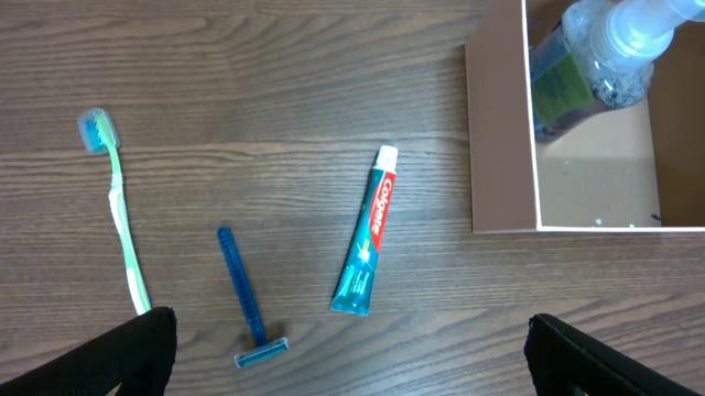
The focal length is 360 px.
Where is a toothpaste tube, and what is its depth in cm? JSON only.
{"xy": [350, 298], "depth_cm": 30.1}
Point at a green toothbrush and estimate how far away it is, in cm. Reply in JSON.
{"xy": [99, 135], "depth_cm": 30.1}
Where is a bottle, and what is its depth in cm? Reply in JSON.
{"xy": [590, 66], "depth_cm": 24.0}
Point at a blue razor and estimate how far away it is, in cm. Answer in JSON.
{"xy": [268, 350], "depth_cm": 28.6}
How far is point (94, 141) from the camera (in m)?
0.300
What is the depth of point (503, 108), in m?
0.265
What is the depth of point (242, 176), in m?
0.318
